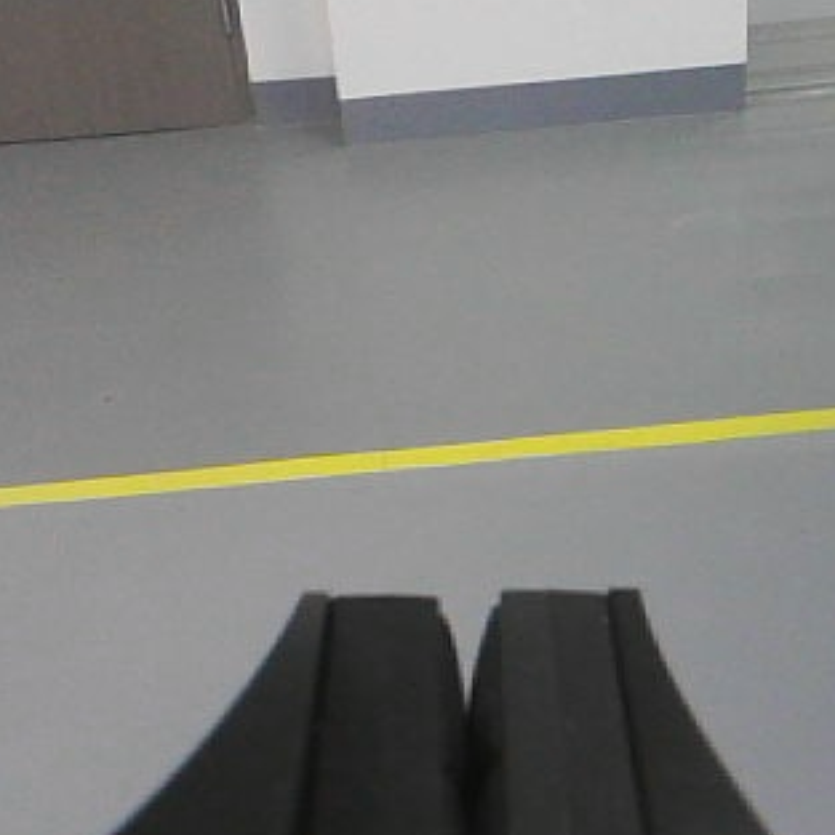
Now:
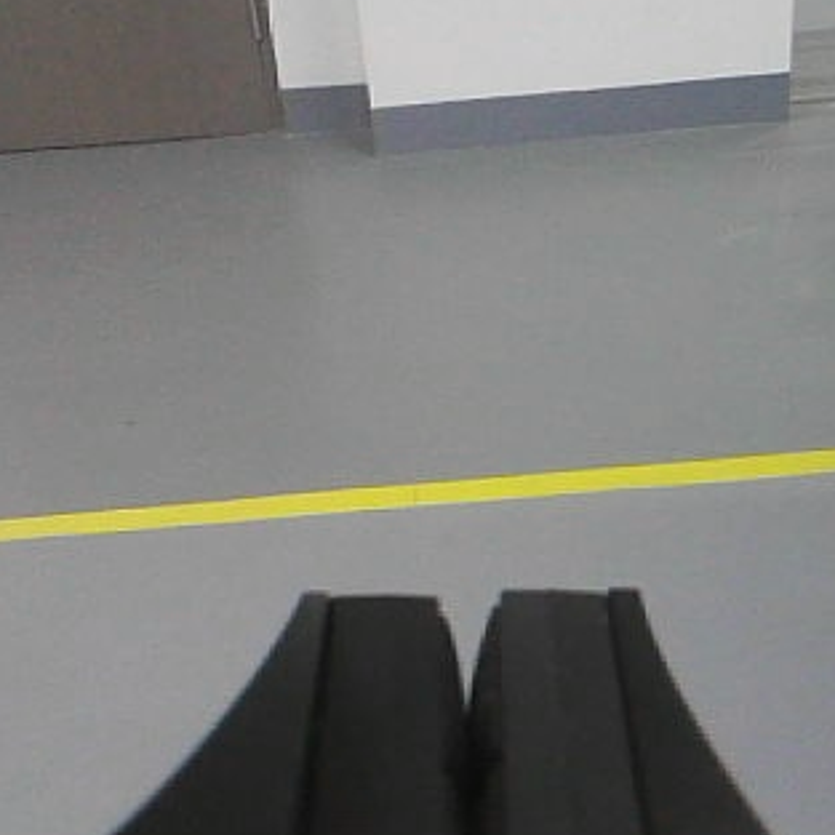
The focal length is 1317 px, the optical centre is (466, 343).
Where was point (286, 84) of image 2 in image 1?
[256, 77]
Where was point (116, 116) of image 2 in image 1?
[90, 109]
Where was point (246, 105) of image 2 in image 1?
[217, 98]
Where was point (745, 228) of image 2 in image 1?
[701, 210]
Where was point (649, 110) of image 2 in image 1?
[610, 101]
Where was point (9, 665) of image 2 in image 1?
out of view
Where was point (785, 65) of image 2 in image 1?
[741, 56]
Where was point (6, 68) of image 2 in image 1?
out of view
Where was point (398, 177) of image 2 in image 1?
[368, 166]
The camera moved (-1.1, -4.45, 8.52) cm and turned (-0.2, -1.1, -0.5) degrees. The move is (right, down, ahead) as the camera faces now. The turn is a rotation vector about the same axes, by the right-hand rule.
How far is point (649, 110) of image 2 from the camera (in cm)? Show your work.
In image 1: (610, 101)
Lens distortion: small
Without the rotation = (610, 101) rotated by (0.2, 1.1, 0.5) degrees = (638, 97)
Parallax in y = 97 - 110 = -13 px
Pixels from centre = 97 - 343 = -246 px
Depth = (focal length · move down - pixels from centre · move ahead) / parallax = (1317 · (-4.45) - (-246) · 8.52) / (-13) = (-5860.65 - (-2095.92)) / (-13) = -3764.73 / (-13) = 289.6 cm
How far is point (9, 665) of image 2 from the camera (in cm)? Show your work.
In image 1: out of view, so can't triangulate
Estimated depth ≈ 150.3 cm
